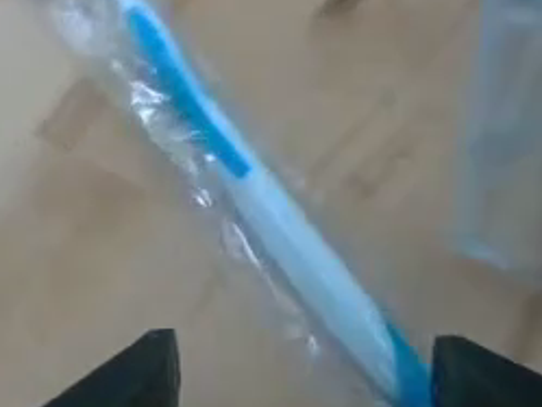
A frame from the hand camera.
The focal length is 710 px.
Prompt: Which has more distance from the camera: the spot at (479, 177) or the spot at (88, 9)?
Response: spot at (88, 9)

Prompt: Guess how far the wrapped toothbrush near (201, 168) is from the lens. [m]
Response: 0.158

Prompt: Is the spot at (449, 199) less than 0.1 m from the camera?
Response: no

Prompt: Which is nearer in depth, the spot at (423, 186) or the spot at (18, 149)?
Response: spot at (423, 186)

